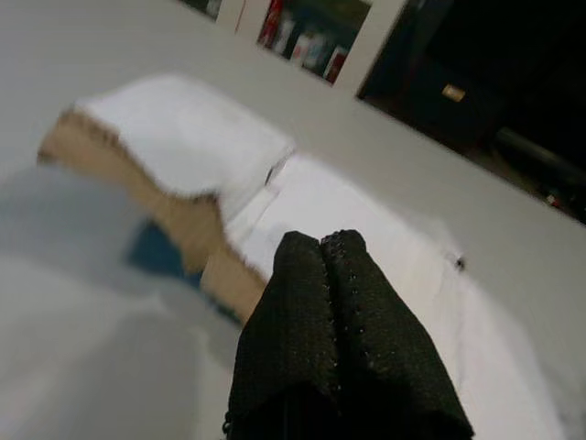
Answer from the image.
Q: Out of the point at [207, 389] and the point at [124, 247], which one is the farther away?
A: the point at [124, 247]
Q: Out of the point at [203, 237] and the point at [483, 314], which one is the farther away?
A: the point at [483, 314]
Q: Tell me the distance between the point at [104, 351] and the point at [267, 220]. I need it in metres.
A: 0.076 metres
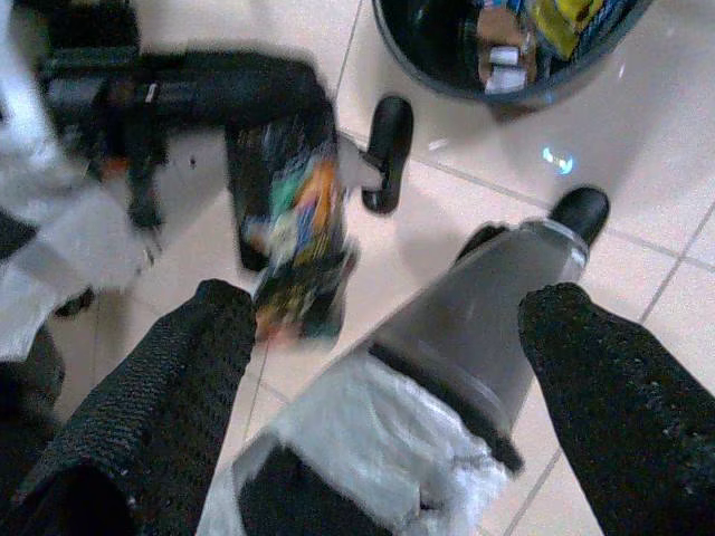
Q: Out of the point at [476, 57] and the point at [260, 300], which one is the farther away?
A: the point at [476, 57]
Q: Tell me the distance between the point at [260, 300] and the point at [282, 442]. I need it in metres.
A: 0.053 metres
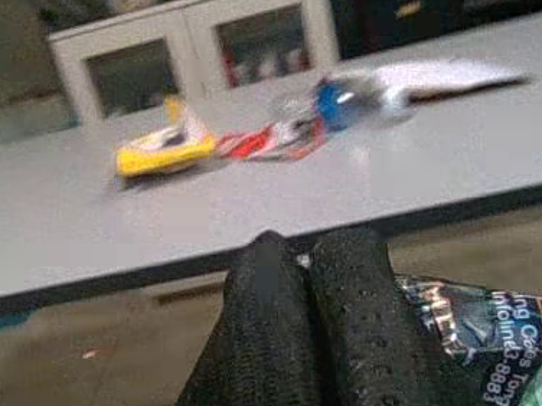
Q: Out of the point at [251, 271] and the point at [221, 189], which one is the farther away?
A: the point at [221, 189]
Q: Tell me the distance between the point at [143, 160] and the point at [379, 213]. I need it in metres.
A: 0.269 metres
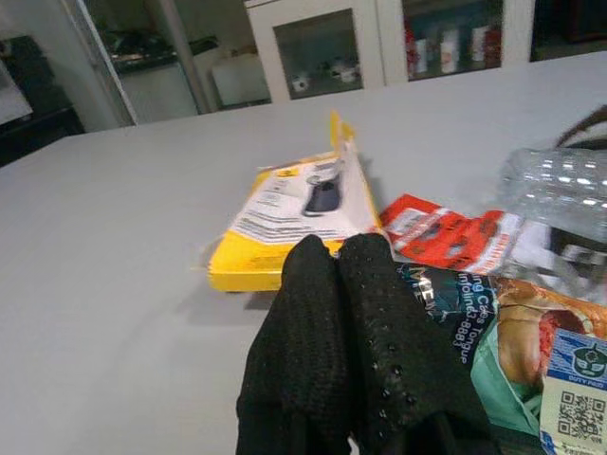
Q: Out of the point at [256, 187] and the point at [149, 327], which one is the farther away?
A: the point at [256, 187]
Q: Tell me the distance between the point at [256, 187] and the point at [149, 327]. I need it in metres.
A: 0.152 metres
